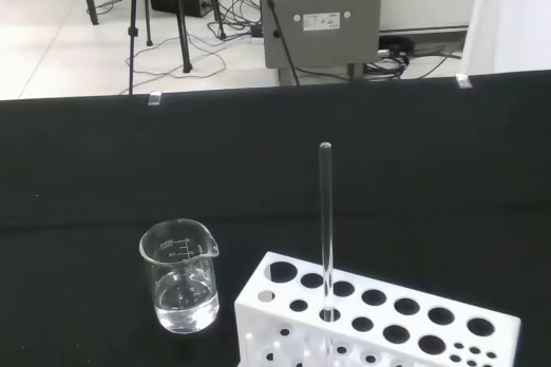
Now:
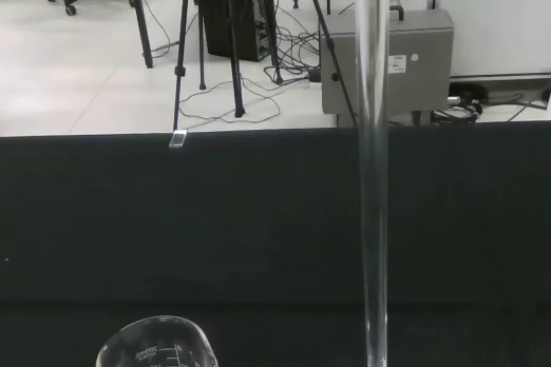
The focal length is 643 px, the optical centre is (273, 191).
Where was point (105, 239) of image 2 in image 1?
[110, 178]
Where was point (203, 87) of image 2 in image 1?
[150, 43]
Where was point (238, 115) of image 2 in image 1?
[186, 71]
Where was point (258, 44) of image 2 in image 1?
[200, 0]
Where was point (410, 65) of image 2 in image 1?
[343, 22]
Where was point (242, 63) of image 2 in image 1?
[187, 20]
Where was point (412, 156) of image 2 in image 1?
[341, 107]
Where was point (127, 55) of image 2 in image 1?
[71, 12]
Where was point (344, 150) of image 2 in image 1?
[289, 104]
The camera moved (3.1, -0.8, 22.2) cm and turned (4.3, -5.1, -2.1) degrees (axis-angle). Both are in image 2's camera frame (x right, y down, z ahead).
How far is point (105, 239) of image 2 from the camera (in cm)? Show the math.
Same point in image 1: (110, 178)
Lens distortion: small
With the camera's turn undone = (110, 178) rotated by (-4.3, 5.1, 2.1) degrees = (169, 221)
Shift in x = 169 - 105 = 64 px
Pixels from centre = 169 - 273 = -104 px
Depth = (focal length * move right - pixels from centre * move ahead) / shift = (643 * 3.1 - (-104) * 22.2) / 64 = (1993.3 - (-2308.8)) / 64 = 4302.1 / 64 = 67.2 cm
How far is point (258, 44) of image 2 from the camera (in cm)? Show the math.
Same point in image 1: (200, 0)
Lens distortion: small
With the camera's turn undone = (200, 0) rotated by (-4.3, 5.1, 2.1) degrees = (264, 51)
Shift in y = 51 - 44 = 7 px, too small to triangulate
Depth ~ 306.0 cm
